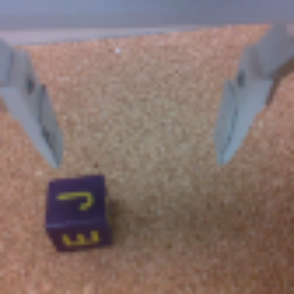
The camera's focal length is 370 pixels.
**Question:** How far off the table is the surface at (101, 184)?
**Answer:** 3.4 cm.

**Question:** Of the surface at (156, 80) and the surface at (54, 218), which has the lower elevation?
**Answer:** The surface at (156, 80).

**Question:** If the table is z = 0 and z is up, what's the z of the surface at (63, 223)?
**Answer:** 3.4 cm.

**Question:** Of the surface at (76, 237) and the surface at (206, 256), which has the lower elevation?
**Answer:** The surface at (206, 256).

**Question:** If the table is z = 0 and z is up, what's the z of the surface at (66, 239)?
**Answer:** 1.8 cm.

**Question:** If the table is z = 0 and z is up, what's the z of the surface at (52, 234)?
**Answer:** 2.5 cm.

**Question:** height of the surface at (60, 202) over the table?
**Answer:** 3.4 cm.

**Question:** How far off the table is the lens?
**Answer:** 22.8 cm.

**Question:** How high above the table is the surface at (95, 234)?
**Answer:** 2.0 cm.

